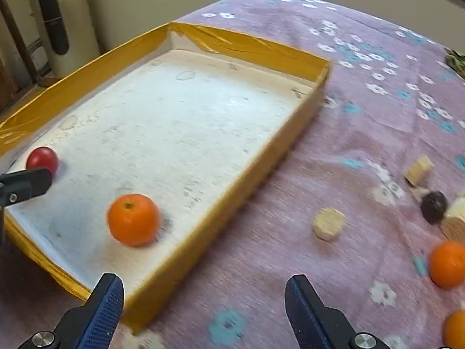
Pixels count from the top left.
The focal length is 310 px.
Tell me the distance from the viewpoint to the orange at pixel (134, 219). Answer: About 19 cm.
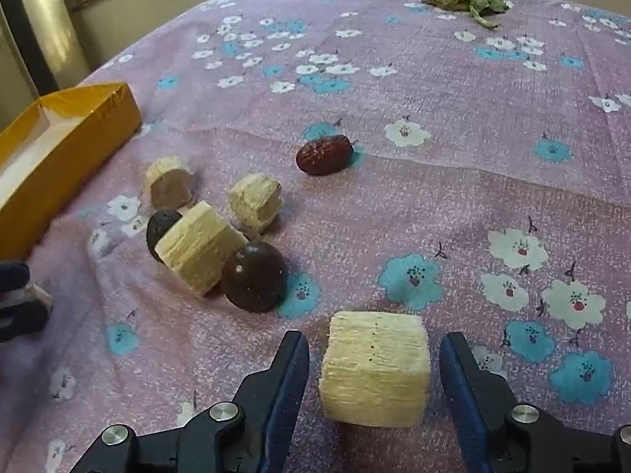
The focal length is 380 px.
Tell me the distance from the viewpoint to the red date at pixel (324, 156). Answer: About 19 cm.
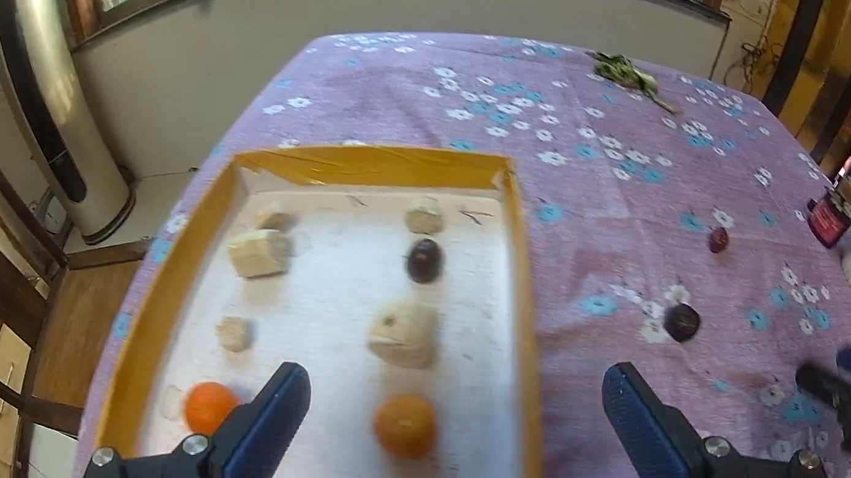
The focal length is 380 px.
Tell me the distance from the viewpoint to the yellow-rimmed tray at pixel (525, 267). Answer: About 20 cm.
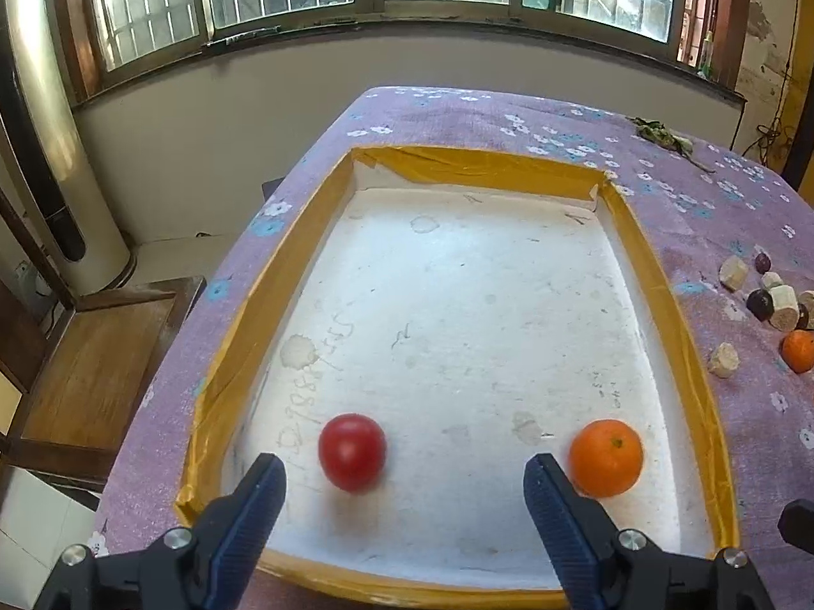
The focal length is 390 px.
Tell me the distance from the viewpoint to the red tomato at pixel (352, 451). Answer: About 15 cm.
